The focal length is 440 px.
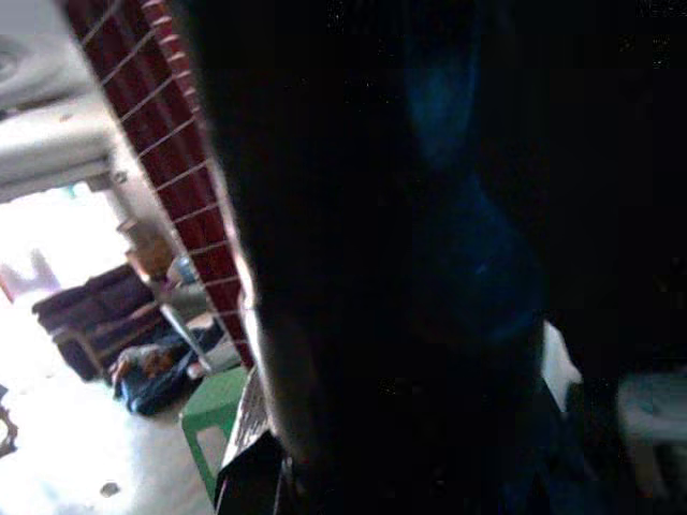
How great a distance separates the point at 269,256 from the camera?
5.9cm

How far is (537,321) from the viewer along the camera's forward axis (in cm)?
6.1

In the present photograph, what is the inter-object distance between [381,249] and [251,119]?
0.023 metres

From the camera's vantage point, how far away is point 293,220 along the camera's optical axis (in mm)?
57

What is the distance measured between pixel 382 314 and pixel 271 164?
25 millimetres

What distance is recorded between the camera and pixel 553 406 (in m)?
0.065

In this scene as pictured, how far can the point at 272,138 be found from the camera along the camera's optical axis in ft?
0.171

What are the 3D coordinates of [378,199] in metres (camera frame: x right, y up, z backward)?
(0.004, 0.007, -0.055)

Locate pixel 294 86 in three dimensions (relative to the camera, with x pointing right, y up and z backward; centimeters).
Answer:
(-0.6, 1.9, -5.0)

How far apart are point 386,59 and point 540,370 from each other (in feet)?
0.157

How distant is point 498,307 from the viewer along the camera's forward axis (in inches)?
2.29

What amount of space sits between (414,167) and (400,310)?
1.9 cm

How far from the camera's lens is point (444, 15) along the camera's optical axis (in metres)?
0.049

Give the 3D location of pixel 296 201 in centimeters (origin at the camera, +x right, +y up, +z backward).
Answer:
(-0.6, 0.7, -5.6)

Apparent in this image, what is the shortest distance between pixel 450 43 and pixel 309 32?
0.016m

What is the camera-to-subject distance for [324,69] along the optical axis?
0.049 metres

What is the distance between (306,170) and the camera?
53 millimetres
